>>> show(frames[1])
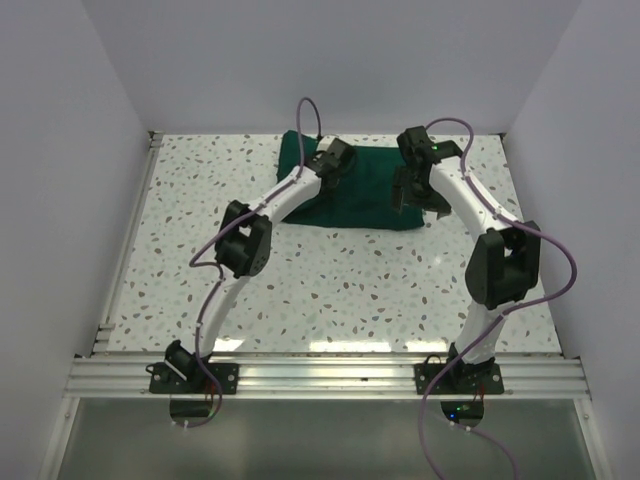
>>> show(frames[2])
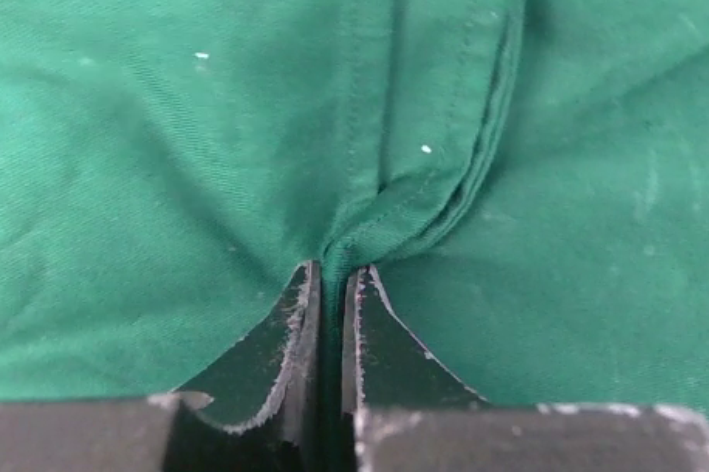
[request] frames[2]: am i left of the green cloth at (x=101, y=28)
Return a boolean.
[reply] false
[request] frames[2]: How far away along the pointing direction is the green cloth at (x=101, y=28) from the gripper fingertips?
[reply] 4.2 cm
